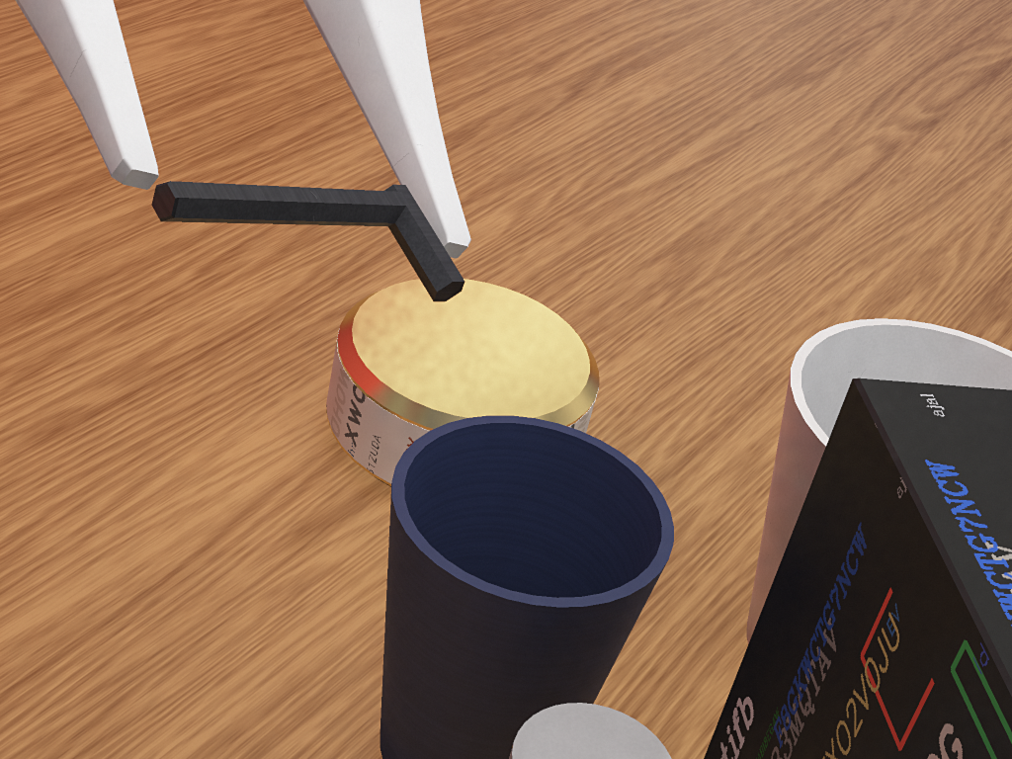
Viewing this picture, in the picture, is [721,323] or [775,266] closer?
[721,323]

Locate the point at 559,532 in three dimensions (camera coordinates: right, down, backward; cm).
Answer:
(1.4, 3.9, -43.0)

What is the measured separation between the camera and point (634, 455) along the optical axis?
1.840 ft

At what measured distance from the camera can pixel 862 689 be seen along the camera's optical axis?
0.30 m

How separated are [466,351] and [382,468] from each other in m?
0.05

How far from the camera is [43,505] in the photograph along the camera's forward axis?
1.594 feet

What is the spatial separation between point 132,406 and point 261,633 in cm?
10.5

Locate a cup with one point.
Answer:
(521, 539)

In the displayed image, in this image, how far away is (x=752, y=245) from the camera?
692 millimetres

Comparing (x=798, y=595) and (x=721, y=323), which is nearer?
(x=798, y=595)

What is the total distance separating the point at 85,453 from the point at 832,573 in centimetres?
26.9

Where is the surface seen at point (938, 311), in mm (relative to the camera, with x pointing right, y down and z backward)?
(175, -27, -678)

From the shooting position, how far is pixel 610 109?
769 millimetres

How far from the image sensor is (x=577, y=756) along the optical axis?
0.976ft

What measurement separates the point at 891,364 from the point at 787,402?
0.05 metres

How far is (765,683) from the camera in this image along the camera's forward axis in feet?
1.13

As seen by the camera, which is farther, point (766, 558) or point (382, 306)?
point (382, 306)

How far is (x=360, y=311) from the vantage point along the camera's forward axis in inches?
21.05
